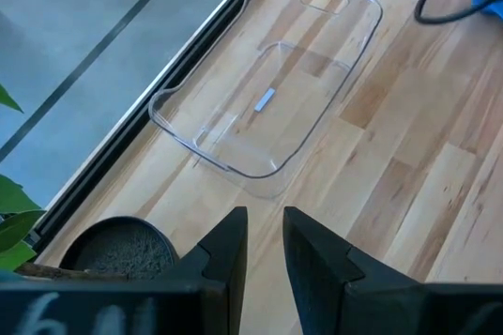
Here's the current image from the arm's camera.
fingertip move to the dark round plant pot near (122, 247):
128 millimetres left, then 121 millimetres down, then 159 millimetres forward.
